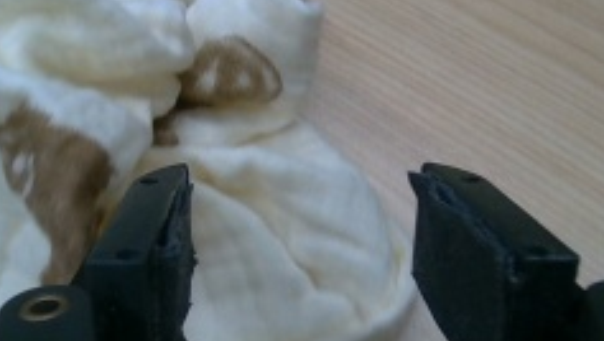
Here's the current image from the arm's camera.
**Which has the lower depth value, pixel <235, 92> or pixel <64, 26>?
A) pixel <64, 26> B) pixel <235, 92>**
A)

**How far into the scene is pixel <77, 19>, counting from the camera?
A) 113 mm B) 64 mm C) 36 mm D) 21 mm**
A)

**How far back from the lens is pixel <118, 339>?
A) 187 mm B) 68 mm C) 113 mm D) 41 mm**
B)

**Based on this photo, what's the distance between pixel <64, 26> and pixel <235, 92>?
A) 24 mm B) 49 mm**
B)

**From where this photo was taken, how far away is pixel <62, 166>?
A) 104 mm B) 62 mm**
A)

